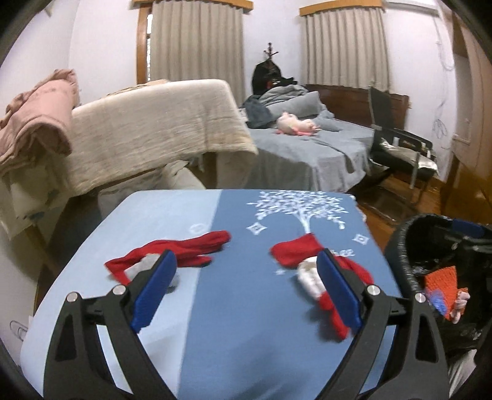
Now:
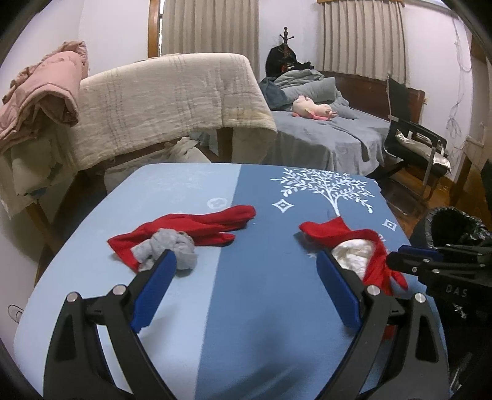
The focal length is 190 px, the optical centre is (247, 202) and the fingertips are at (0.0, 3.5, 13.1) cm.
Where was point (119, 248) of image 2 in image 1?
[114, 270]
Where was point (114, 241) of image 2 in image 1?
[110, 264]
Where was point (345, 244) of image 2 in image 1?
[310, 259]
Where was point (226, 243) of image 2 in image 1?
[204, 264]
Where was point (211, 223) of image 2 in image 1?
[191, 247]
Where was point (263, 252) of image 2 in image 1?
[237, 271]
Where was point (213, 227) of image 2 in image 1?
[193, 250]
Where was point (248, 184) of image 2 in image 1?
[226, 209]
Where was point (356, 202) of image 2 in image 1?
[328, 219]
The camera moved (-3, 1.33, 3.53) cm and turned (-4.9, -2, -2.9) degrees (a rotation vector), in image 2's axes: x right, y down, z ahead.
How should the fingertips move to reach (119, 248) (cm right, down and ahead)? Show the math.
In image 1: (114, 270)
Lens distortion: too large to triangulate
Depth ≈ 19.2 cm
Right of the camera ≈ -16.0 cm
Down from the camera ≈ 5.7 cm
From the fingertips = (right, down, depth) − fingertips = (-16.0, 5.7, 19.2) − (0.0, 3.5, 13.1) = (-16.0, 2.2, 6.1) cm
Would the fingertips close on that exact spot? no
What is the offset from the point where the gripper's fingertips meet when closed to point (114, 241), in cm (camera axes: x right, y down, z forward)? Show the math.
In image 1: (110, 264)
Lens distortion: too large to triangulate
Depth ≈ 19.0 cm
Right of the camera ≈ -16.5 cm
Down from the camera ≈ 4.8 cm
From the fingertips = (right, down, depth) − fingertips = (-16.5, 4.8, 19.0) − (0.0, 3.5, 13.1) = (-16.5, 1.3, 5.9) cm
Would the fingertips close on that exact spot? no
